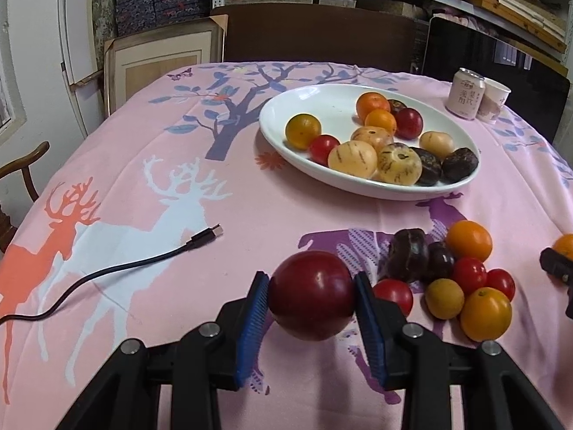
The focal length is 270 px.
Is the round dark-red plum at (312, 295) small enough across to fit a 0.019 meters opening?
Nope
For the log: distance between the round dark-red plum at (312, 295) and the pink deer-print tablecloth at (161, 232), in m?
~0.151 meters
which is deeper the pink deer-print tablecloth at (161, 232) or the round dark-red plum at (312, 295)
The pink deer-print tablecloth
